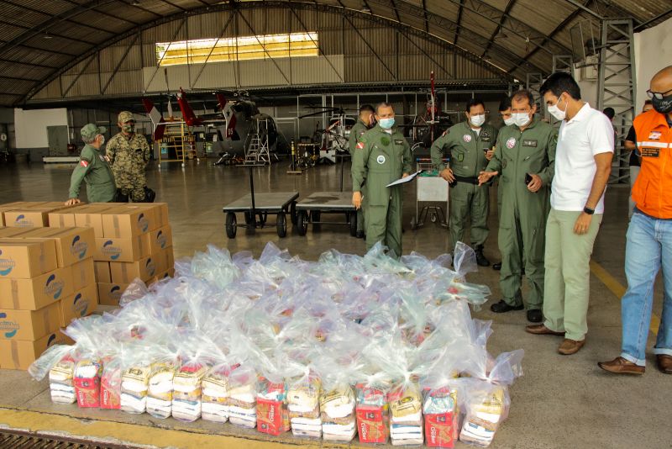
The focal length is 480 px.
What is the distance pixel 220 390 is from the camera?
2.25m

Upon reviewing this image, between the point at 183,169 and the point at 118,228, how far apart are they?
16.5 m

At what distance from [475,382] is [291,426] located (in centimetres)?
85

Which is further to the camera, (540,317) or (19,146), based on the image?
(19,146)

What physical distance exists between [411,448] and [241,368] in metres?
0.83

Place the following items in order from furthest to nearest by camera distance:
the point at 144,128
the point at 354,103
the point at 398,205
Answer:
the point at 144,128
the point at 354,103
the point at 398,205

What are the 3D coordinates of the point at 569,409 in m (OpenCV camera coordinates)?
(1.15, 0.91, 2.37)

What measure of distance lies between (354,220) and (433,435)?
15.6ft

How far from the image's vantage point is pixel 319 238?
670 cm

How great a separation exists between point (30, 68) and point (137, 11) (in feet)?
22.8

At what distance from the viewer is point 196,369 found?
2.31 metres

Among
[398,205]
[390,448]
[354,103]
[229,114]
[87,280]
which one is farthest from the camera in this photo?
[354,103]

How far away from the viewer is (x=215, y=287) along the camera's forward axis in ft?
10.1

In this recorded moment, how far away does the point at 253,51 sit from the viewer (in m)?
24.3

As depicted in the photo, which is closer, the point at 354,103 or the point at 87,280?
the point at 87,280

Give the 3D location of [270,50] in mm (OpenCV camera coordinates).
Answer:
(-3248, -8697, 24031)

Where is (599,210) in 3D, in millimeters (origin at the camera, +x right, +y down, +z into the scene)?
(1566, -82, 2863)

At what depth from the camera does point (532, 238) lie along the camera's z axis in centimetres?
357

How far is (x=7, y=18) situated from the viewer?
19.5 meters

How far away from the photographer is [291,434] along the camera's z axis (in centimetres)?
220

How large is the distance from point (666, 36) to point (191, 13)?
868 inches

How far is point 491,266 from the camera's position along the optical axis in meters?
5.09

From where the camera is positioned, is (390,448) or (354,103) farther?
(354,103)
